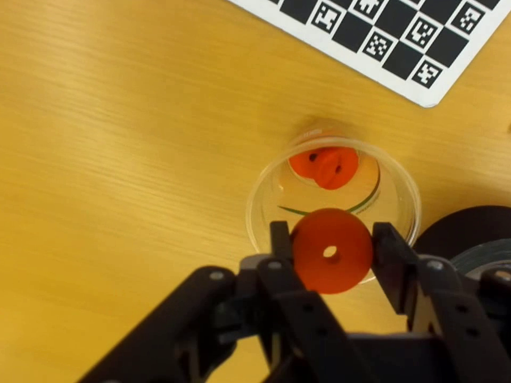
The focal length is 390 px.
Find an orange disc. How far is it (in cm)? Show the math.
Position in the image: (329, 229)
Opposite edges: (328, 208), (337, 292)
Span in pixels = sqrt((337 - 328)**2 + (292 - 208)**2) = 84 px
True span ~ 3.6 cm
Depth = focal length * true span / span in pixels = 390 * 3.6 / 84 = 16.7 cm
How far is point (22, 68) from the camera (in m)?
0.302
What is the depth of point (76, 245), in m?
0.378
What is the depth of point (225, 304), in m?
0.113
